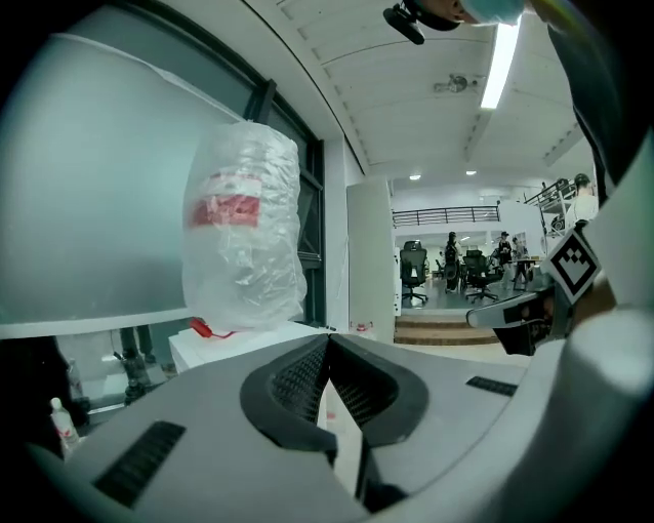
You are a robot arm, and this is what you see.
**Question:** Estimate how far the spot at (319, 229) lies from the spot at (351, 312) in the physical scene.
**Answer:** Approximately 93.7 centimeters

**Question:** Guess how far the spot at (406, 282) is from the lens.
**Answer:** Approximately 291.4 centimeters

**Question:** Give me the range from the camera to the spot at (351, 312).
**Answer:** Approximately 152.7 centimeters

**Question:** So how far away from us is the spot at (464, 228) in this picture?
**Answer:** Approximately 553.4 centimeters

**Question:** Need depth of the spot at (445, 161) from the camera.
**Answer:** Approximately 223.4 centimeters

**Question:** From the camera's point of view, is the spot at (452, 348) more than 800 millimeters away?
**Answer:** Yes

